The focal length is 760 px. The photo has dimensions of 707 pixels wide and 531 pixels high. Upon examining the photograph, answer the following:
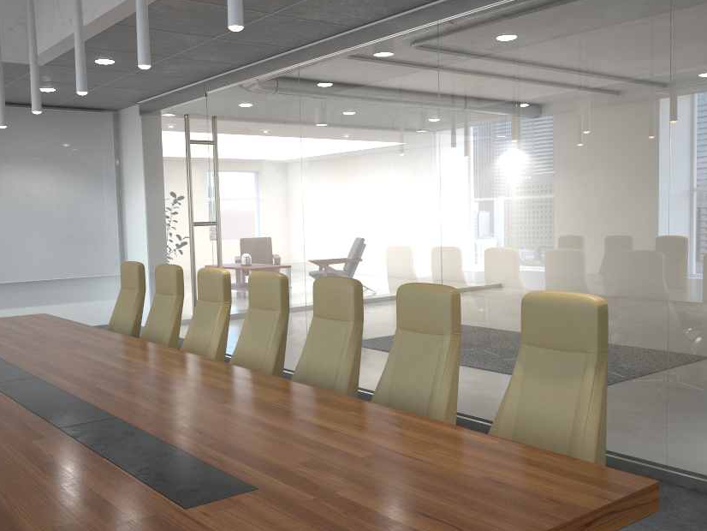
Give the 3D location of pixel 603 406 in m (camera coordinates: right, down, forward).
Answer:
(1.08, 0.61, 3.31)

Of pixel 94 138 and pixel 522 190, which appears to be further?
pixel 94 138

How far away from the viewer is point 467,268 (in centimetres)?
619

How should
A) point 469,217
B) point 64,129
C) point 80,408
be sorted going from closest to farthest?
point 80,408
point 469,217
point 64,129

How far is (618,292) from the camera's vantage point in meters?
5.15

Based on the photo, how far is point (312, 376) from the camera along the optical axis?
4.72 meters

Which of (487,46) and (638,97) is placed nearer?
(638,97)

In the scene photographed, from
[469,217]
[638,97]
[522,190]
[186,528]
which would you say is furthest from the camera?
[469,217]

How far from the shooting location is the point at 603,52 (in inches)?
202

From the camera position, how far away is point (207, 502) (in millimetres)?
2358

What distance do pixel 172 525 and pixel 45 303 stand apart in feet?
32.3

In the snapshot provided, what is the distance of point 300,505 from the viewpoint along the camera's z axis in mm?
2316

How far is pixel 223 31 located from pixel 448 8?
2.13 metres

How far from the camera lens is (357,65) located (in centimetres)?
712

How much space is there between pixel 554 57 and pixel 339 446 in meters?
3.64

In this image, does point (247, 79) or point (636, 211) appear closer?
point (636, 211)

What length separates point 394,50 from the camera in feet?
22.0

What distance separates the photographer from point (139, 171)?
441 inches

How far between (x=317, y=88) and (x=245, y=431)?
5.10 metres

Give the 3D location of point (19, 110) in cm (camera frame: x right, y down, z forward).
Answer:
(-472, -218, 1065)

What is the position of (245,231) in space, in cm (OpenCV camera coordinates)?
(-127, -40, 888)

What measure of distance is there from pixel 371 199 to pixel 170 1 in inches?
96.0

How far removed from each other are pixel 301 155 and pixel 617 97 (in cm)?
363
